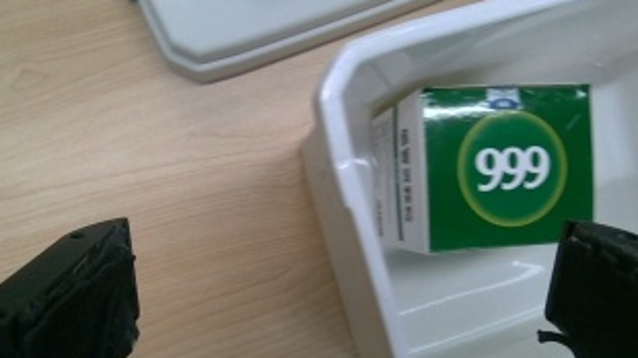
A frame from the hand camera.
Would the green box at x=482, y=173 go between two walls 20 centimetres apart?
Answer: Yep.
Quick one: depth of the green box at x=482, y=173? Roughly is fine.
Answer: 21 centimetres.
